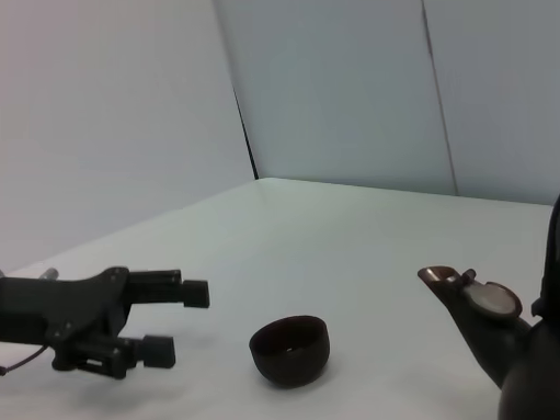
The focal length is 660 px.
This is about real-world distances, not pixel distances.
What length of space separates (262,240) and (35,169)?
12.20 inches

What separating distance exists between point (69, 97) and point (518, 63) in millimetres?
535

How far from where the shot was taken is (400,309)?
0.49 m

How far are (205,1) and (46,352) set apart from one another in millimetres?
557

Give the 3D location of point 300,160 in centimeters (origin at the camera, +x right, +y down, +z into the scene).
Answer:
(2.9, -6.9, 92.1)

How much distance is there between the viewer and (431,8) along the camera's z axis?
656 mm

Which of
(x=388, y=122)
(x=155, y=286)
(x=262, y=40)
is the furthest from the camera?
(x=262, y=40)

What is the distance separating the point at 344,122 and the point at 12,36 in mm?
406

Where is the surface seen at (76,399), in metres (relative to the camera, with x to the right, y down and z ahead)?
(-0.141, 0.131, 0.470)

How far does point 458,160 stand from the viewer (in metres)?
0.70

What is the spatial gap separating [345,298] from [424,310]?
0.235 feet

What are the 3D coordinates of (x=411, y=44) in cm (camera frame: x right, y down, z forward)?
(13.8, -17.4, 69.4)

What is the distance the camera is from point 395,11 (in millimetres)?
694

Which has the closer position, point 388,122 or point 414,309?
point 414,309

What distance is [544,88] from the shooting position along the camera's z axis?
591 mm

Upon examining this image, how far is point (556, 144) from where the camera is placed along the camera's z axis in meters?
0.60

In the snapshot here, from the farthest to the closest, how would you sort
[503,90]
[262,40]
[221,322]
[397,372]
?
[262,40]
[503,90]
[221,322]
[397,372]

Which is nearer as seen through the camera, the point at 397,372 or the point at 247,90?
the point at 397,372

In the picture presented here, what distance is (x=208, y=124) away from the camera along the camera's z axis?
3.142 feet

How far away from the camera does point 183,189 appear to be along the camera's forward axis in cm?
94.8

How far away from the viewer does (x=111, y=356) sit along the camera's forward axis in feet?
1.32

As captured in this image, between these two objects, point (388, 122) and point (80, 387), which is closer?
point (80, 387)

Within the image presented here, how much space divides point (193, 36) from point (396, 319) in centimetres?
58.9
